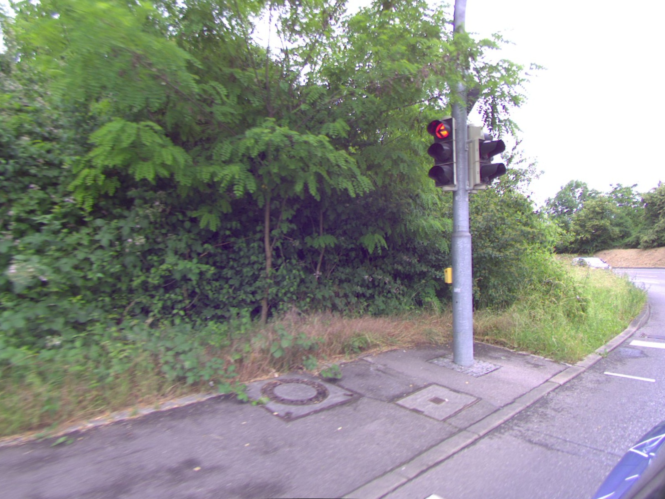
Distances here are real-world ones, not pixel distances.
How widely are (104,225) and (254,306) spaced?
2.59 m

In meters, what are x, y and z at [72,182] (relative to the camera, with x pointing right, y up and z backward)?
(-3.08, 0.76, -4.72)

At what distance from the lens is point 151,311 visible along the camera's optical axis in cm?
581

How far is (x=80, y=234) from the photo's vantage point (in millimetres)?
4584

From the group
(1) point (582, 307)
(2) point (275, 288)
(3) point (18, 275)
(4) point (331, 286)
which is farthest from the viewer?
(1) point (582, 307)

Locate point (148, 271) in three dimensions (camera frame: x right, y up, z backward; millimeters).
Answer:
(-2322, -268, -5076)

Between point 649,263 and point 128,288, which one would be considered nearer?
point 128,288

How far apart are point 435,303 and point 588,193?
56.9 m

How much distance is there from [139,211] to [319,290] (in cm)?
277

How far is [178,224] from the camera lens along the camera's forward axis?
541 cm

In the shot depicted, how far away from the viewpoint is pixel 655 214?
1868 inches

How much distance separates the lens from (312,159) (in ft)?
16.8

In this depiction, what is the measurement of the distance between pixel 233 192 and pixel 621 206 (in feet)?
195

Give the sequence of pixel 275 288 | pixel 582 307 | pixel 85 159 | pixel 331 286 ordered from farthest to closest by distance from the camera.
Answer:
pixel 582 307, pixel 331 286, pixel 275 288, pixel 85 159

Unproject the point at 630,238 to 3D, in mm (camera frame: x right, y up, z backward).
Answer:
(33911, 1221, -48933)

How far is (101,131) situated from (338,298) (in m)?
4.08

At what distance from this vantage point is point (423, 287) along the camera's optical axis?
310 inches

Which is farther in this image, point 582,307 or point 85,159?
point 582,307

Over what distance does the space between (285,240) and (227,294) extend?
45.2 inches

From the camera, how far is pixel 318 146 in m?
4.75

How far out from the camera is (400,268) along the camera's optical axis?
7.63 metres

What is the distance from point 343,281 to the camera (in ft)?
23.1

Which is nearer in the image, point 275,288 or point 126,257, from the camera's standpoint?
point 126,257
